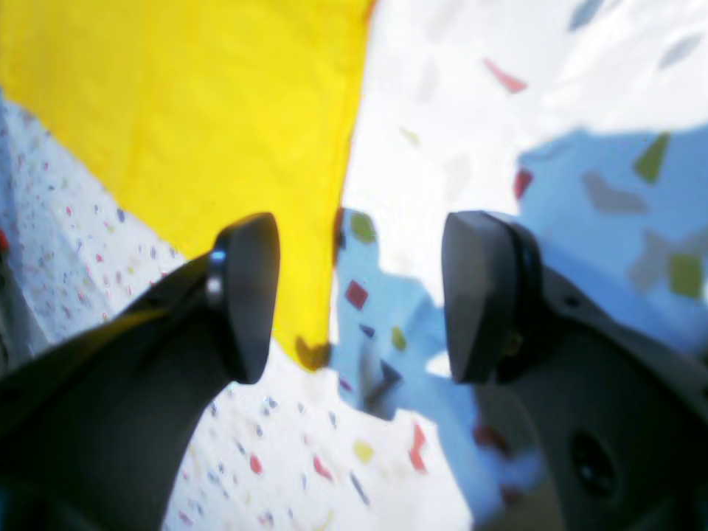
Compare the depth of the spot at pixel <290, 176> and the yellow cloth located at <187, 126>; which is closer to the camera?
the spot at pixel <290, 176>
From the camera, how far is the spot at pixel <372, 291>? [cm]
about 14.9 cm
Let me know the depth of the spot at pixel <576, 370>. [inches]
about 2.7 in
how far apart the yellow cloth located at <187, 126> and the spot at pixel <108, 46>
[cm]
about 10.0 cm
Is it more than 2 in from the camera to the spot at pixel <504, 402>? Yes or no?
yes
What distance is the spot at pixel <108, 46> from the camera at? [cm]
about 25.2 cm
